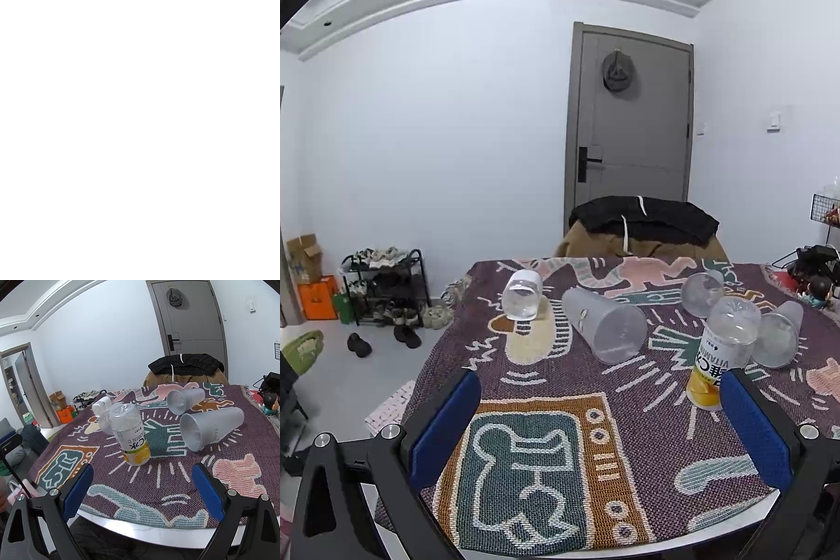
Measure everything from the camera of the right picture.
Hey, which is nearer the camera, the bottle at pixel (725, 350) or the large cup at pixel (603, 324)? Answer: The bottle is nearer.
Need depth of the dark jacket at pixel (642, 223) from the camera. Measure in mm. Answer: That's 906 mm.
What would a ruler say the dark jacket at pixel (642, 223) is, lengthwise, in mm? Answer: Probably 466 mm.
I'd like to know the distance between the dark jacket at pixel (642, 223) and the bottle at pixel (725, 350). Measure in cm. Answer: Approximately 69.5 cm.
